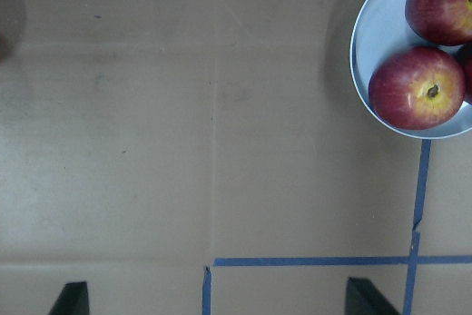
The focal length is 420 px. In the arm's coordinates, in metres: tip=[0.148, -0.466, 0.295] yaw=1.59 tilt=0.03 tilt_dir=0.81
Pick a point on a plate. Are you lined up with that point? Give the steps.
Plate: pixel (382, 31)
Where the gripper would land: (191, 159)
Gap right in the image ≈ 0.198 m
Gap up in the image ≈ 0.130 m
Image right, in the arm's axes = (cos(yaw), sin(yaw)) = (cos(1.59), sin(1.59)) = (-0.019, 1.000)
Image up, in the arm's axes = (-sin(yaw), cos(yaw)) = (-1.000, -0.019)
Move = gap right × image right + gap up × image up = 0.198 × (-0.019, 1.000) + 0.130 × (-1.000, -0.019) = (-0.134, 0.196) m
Goal = tip + move = (0.148, -0.466) + (-0.134, 0.196) = (0.014, -0.270) m
Length of the move = √((-0.134)² + 0.196²) = 0.237 m
Lined up (within 0.02 m)? 0.237 ≥ 0.02, so no
